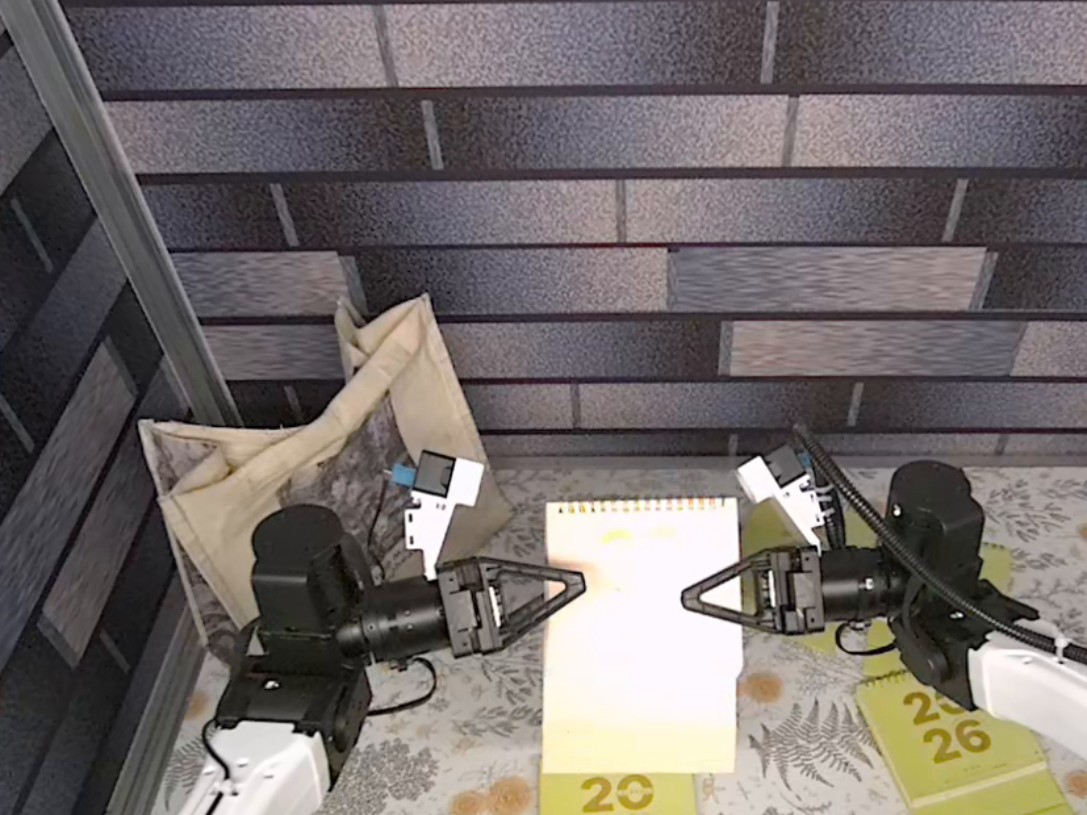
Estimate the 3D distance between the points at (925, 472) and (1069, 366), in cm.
59.2
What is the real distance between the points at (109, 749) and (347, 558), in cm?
54.5
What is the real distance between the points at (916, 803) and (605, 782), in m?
0.30
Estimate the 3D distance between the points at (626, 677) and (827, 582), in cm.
17.0
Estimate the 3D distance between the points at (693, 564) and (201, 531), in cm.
43.9
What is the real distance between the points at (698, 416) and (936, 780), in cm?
53.8
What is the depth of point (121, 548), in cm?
101.3
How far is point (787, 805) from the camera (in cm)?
94.2
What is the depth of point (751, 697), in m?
1.02
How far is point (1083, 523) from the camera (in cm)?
118.5
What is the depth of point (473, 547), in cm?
115.2
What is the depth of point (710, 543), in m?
0.73
